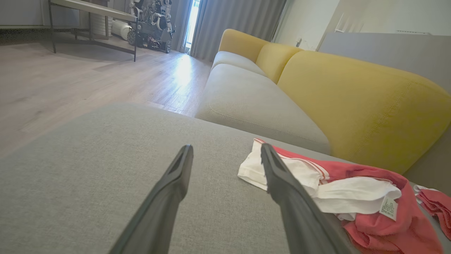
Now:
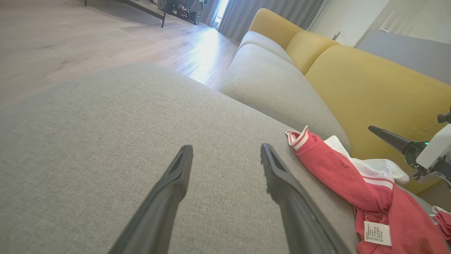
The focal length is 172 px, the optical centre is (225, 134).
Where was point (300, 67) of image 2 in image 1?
[271, 77]
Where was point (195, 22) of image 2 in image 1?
[166, 50]
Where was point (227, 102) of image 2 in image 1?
[200, 127]
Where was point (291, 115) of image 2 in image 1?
[268, 125]
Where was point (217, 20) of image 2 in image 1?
[188, 46]
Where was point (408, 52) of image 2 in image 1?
[364, 46]
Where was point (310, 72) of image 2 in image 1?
[281, 80]
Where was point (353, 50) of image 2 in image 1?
[316, 53]
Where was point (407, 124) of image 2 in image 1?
[374, 113]
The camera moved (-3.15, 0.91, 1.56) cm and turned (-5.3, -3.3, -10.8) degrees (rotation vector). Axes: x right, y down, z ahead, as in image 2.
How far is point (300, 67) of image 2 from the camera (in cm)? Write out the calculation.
In image 1: (271, 77)
Lens distortion: small
Without the rotation = (271, 77) rotated by (5.3, 3.3, 10.8) degrees = (296, 69)
Disparity in x = 296 - 300 = -4 px, too small to triangulate
Depth ≈ 163.1 cm
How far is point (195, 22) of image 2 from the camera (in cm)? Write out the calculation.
In image 1: (166, 50)
Lens distortion: small
Without the rotation = (166, 50) rotated by (5.3, 3.3, 10.8) degrees = (193, 22)
Disparity in x = 193 - 195 = -2 px, too small to triangulate
Depth ≈ 279.7 cm
